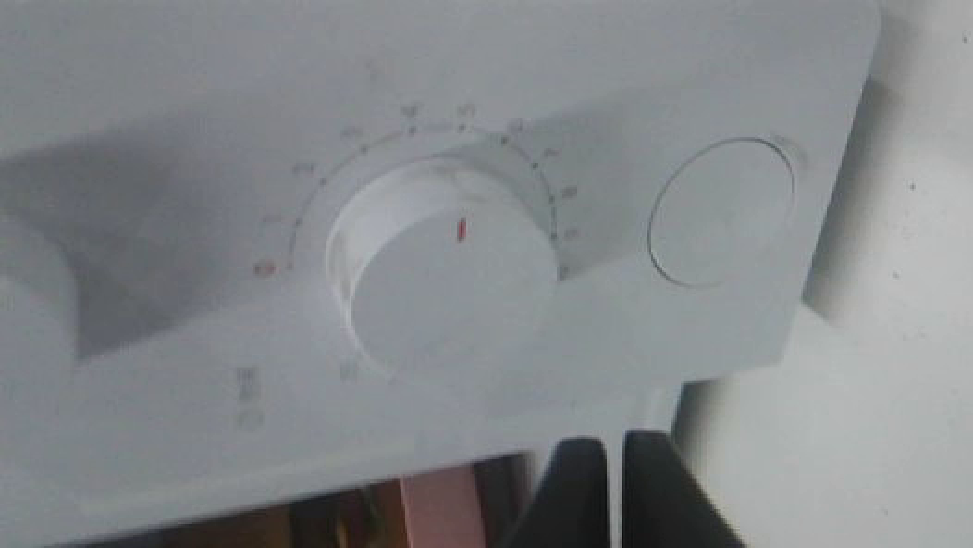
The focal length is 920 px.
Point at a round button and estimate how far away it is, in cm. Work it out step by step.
Location: (722, 213)
Edges: (655, 262), (787, 164)
Span in the image = sqrt((787 - 655)**2 + (262 - 164)**2) = 164 px
Actual span ~ 3.5 cm
Distance = focal length * actual span / span in the image = 920 * 3.5 / 164 = 19.6 cm
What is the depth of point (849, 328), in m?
0.225
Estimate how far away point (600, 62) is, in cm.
16.2
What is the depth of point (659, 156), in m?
0.178
